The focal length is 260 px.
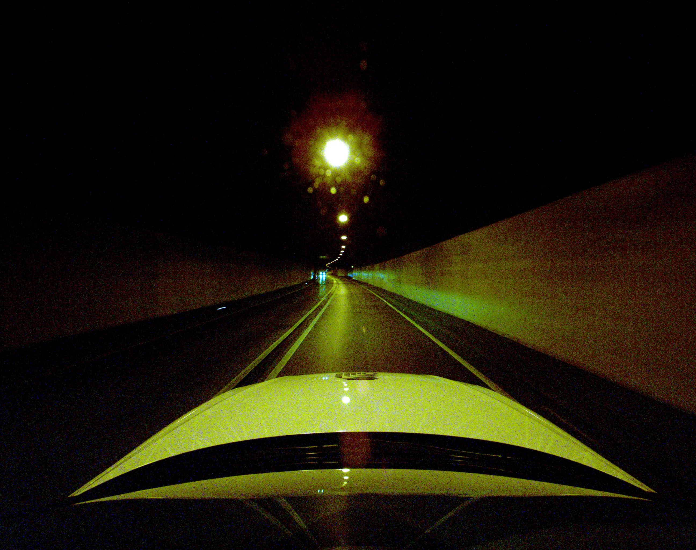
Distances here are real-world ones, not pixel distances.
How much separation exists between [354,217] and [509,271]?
1033 centimetres

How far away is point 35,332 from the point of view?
503 cm

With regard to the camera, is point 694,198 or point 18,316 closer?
point 694,198

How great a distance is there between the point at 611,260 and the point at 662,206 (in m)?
0.80

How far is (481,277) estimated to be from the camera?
699cm

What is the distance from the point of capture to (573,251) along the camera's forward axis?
4.04 metres

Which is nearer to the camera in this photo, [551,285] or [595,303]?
[595,303]

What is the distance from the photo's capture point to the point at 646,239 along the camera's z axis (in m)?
3.04

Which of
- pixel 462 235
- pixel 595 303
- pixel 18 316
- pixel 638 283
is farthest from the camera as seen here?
pixel 462 235

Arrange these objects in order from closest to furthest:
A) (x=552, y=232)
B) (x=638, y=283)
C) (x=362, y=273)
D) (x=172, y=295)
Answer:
1. (x=638, y=283)
2. (x=552, y=232)
3. (x=172, y=295)
4. (x=362, y=273)

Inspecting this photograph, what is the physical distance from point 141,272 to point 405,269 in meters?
13.0

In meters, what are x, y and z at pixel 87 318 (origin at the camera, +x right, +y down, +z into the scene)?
(-6.14, 1.02, 6.03)

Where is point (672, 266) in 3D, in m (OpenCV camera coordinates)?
(3.42, -0.07, 2.79)

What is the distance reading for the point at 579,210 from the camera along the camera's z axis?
3949 millimetres

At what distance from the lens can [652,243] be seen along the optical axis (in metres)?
2.98

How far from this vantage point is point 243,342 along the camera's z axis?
20.3 feet

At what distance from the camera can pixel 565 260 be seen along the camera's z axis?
4177 mm

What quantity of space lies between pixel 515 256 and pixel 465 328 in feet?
6.72

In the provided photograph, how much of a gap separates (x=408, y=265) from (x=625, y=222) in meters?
12.2

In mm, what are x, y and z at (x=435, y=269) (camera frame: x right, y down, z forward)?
(3398, -156, 10740)

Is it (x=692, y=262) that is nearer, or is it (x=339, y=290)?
(x=692, y=262)

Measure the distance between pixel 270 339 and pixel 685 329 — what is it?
6.65m

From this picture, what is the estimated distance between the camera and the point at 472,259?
24.5 ft
